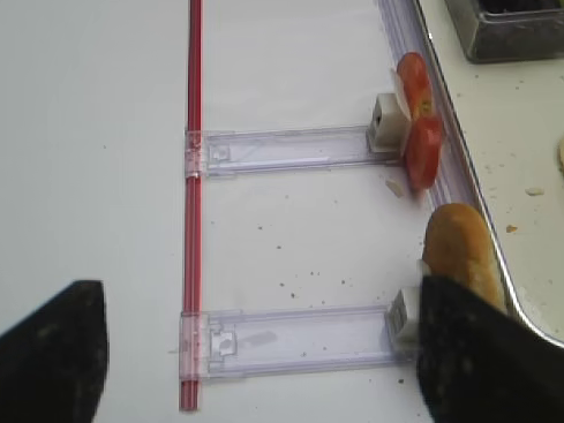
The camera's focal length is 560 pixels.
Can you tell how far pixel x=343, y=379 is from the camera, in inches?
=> Close to 12.7in.
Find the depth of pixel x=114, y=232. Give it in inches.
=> The depth is 14.6in.
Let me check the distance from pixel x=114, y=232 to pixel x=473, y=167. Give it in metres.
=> ~0.240m
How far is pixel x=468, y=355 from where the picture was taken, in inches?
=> Its depth is about 3.8in.
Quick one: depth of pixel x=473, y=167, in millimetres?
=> I'd say 376mm.
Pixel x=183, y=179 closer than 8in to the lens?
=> no
